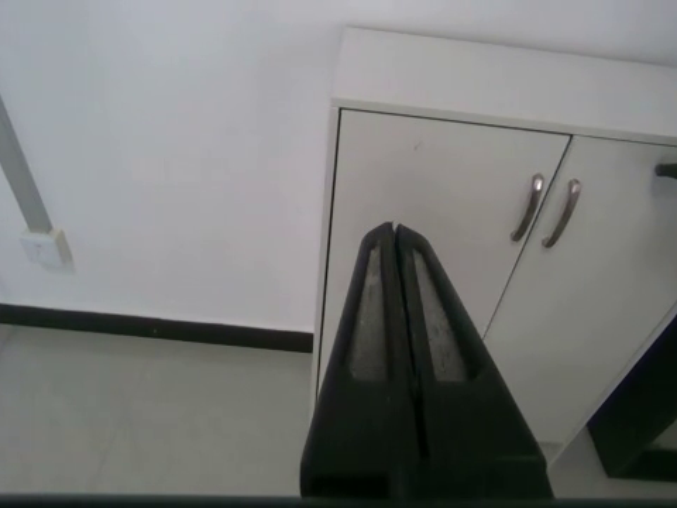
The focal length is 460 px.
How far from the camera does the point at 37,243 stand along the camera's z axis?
2.957 feet

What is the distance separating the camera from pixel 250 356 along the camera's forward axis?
3.518 feet

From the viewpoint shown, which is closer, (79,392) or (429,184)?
(429,184)

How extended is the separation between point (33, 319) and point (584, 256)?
1.132 metres

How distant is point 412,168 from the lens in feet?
1.567

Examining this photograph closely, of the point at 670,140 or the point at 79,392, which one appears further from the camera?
the point at 79,392

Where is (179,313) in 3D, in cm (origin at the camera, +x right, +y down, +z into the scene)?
(-35.3, 13.3, 104.2)

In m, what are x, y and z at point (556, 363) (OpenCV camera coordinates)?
(0.329, 0.165, 0.683)

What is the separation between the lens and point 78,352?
1054mm

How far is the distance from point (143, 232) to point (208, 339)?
1.008 feet

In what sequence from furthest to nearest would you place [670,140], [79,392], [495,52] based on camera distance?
[79,392], [495,52], [670,140]

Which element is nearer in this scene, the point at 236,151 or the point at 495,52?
the point at 495,52

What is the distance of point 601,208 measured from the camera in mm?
505

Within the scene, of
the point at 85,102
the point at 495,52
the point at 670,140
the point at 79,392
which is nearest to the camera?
the point at 670,140

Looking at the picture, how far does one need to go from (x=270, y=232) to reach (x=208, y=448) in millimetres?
449

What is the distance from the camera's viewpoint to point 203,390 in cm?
101.0

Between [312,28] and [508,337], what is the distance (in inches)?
20.45

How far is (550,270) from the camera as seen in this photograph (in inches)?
22.28

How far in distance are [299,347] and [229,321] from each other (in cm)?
17.3

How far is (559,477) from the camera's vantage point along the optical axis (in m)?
0.922

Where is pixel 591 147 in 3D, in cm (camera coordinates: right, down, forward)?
(25.7, -10.8, 45.9)

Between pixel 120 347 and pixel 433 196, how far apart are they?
867 mm

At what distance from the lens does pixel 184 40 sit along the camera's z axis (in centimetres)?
67.6
